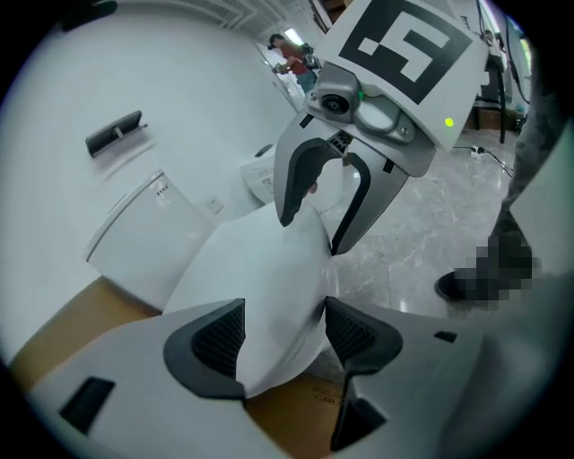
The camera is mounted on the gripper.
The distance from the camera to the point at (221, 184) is 80.2 centimetres.
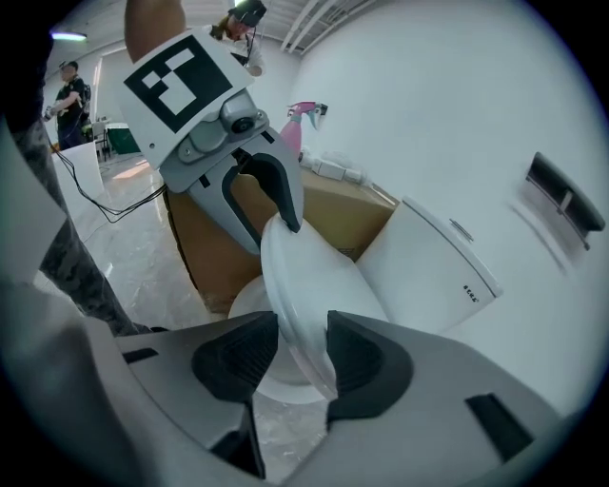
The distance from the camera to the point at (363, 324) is 6.9 centimetres.
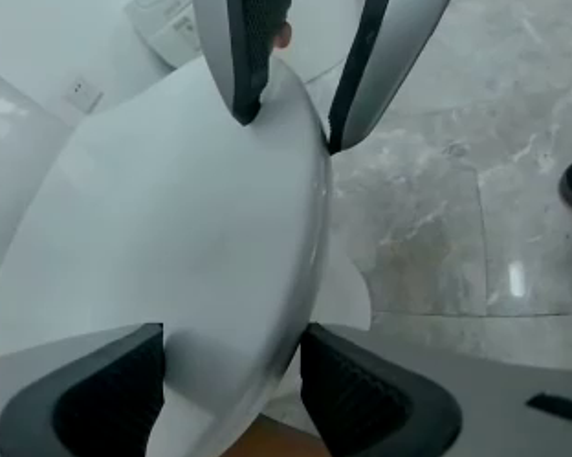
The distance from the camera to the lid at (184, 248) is 11.6 centimetres.
